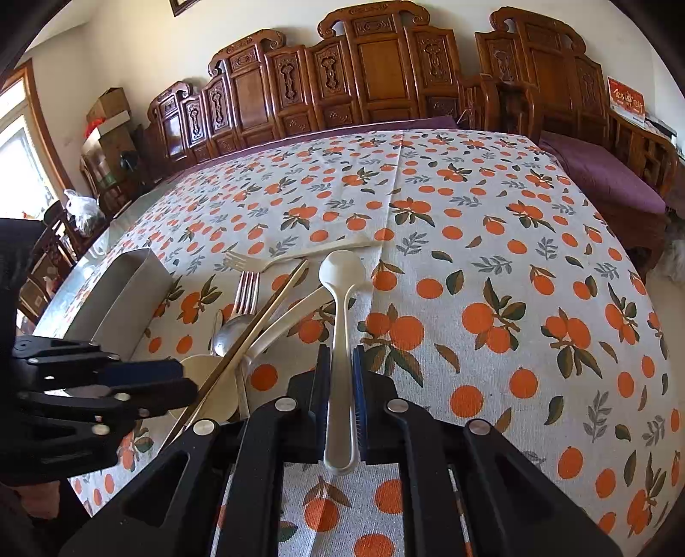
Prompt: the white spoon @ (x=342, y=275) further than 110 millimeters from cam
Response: yes

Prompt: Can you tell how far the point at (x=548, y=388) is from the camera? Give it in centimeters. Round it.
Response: 12

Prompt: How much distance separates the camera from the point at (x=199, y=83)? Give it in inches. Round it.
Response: 43

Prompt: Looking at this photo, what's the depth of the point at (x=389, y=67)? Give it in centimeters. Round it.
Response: 85

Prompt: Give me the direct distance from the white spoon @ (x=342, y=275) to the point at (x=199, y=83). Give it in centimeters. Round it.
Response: 182

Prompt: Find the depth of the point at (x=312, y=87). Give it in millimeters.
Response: 993

